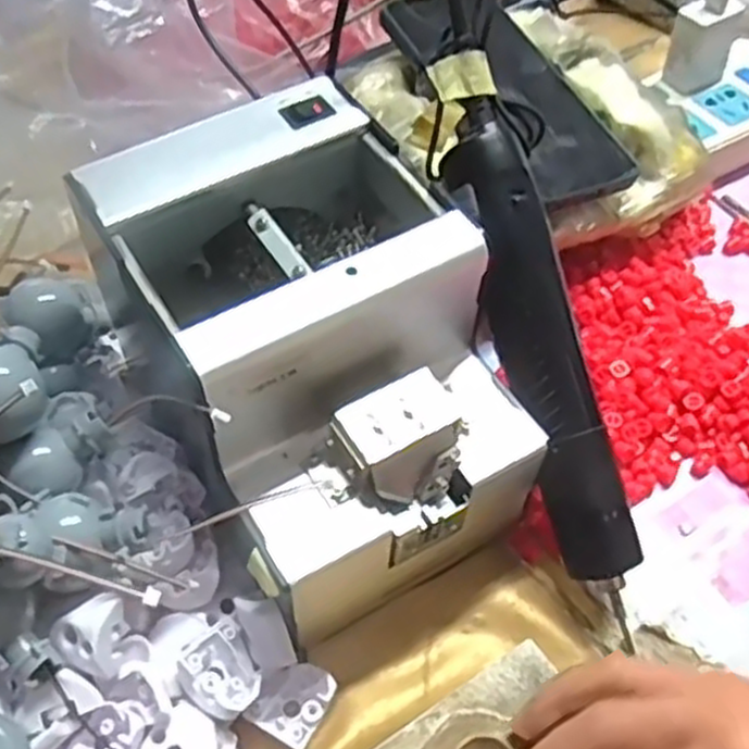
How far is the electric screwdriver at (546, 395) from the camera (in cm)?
38.2
